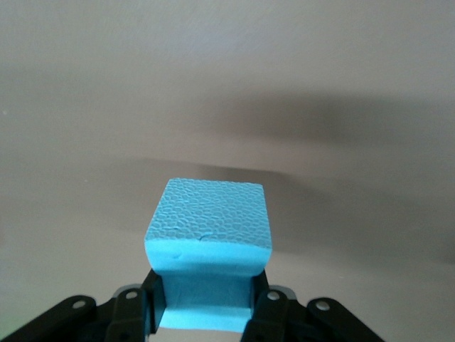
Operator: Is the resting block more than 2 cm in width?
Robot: Yes
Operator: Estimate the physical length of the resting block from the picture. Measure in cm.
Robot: About 8.4 cm
